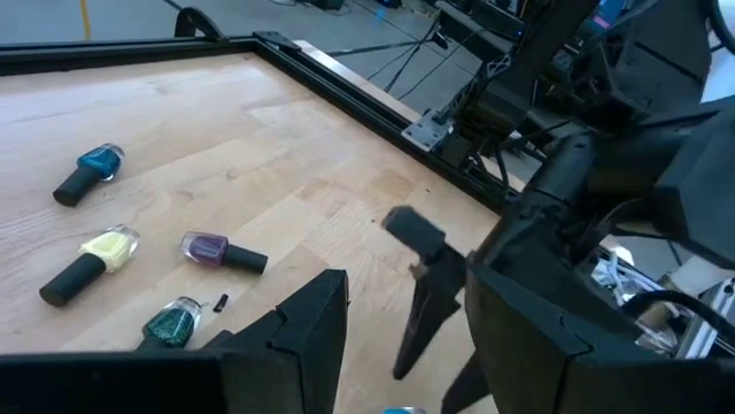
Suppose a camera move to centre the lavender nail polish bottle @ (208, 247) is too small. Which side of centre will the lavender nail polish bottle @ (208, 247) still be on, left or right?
left
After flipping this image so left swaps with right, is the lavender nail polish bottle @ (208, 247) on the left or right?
right
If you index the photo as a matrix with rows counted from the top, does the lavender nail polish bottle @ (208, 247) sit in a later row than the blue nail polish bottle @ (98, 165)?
yes
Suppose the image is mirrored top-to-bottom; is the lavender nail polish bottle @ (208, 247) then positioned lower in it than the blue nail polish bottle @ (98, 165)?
no
